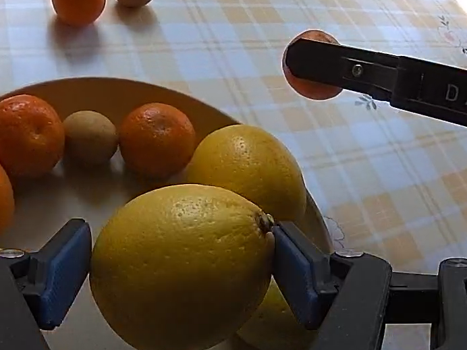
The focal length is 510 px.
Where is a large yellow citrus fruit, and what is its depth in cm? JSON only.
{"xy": [181, 261], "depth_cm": 12.2}
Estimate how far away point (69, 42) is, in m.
0.31
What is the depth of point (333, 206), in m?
0.28
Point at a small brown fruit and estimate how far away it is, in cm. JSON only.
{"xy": [92, 137], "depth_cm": 24.0}
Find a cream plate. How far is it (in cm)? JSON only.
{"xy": [73, 191], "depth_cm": 23.9}
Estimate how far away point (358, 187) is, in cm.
29.8
